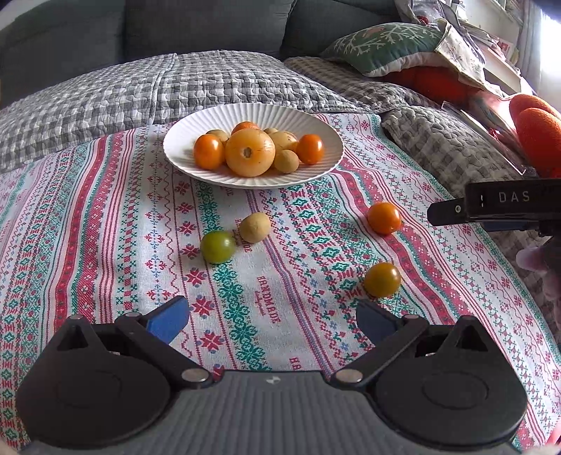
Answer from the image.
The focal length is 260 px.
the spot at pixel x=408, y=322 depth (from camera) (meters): 0.086
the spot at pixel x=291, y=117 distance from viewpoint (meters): 0.345
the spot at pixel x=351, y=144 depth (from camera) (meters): 0.368
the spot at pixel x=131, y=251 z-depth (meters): 0.200
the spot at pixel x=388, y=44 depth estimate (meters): 0.434
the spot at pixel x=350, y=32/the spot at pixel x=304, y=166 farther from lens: spot at pixel x=350, y=32
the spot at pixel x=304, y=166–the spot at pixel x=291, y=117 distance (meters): 0.118
